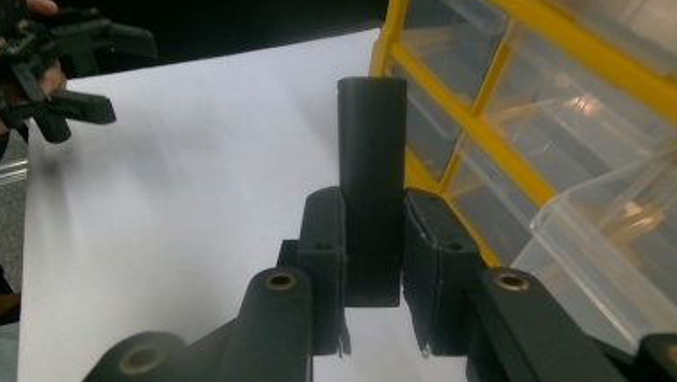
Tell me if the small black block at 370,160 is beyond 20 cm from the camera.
Nope
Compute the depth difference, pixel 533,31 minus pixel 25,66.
-5.4 cm
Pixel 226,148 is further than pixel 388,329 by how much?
12.0 cm
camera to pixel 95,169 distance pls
39.6 cm
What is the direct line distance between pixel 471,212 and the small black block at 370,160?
28.2 cm
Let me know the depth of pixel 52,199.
36.8 cm
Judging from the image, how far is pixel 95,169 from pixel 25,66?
12.8 cm
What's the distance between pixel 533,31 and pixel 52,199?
43.1 cm
